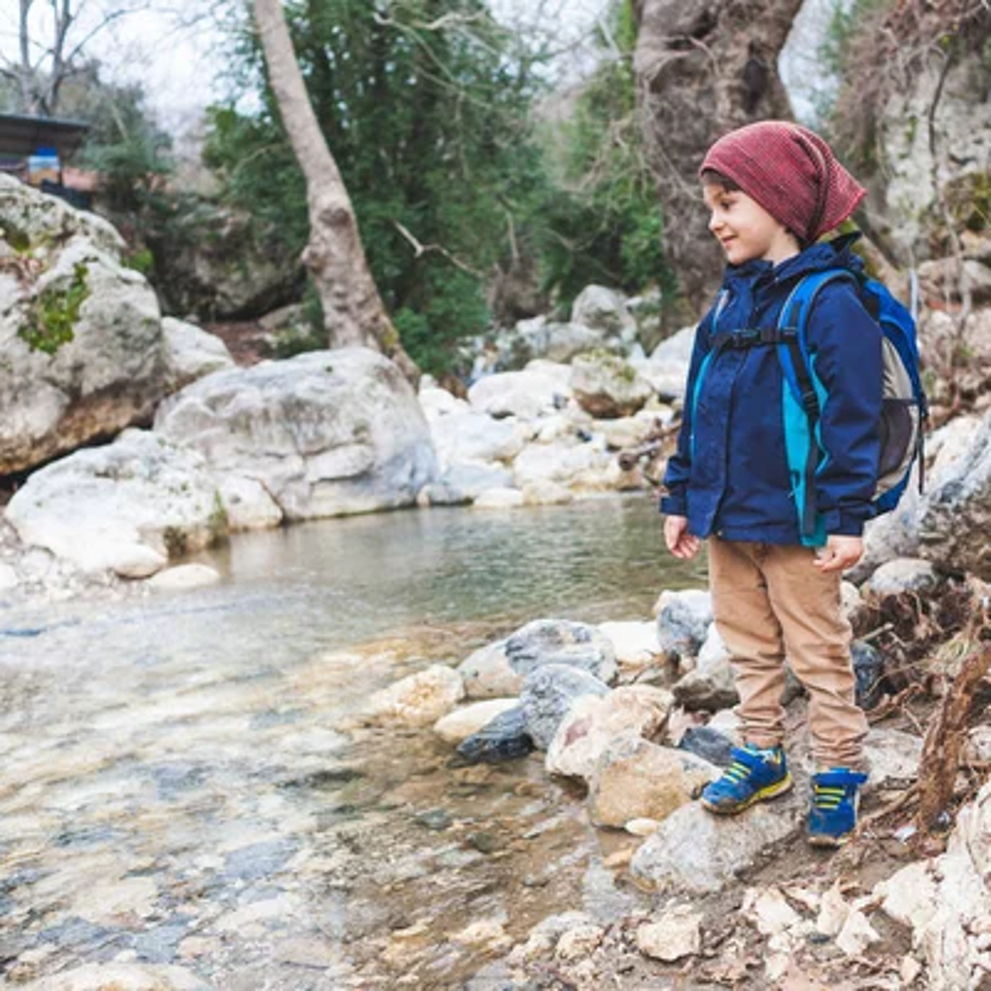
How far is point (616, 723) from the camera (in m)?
2.818
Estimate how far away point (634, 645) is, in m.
3.855
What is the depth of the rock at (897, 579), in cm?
321.0
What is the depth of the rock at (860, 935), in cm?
166.3
